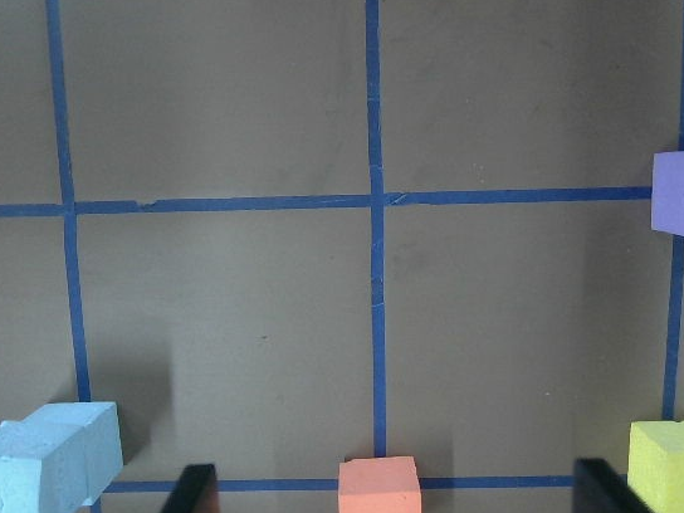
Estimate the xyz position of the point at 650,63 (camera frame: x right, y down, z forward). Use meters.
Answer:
(0.232, -0.145, 0.438)

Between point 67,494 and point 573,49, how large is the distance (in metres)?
0.487

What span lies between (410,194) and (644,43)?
20.6 centimetres

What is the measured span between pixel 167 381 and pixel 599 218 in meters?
0.371

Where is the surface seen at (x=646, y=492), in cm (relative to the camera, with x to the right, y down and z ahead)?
(23.7, 18.3, 44.8)

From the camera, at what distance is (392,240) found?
0.463m

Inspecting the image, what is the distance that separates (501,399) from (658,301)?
0.482 ft

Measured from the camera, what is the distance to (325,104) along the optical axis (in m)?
0.451

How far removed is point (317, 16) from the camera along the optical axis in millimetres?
442

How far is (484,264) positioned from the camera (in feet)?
1.519

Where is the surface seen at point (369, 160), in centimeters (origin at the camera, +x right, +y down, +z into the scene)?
(2.1, -7.5, 45.5)

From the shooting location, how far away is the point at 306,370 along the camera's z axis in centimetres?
48.0

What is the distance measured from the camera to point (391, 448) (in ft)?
1.594

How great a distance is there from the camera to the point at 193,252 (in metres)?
0.470

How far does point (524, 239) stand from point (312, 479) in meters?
0.265

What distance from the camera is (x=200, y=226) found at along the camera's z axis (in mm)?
467

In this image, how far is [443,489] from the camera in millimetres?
489

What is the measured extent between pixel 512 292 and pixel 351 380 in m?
0.148
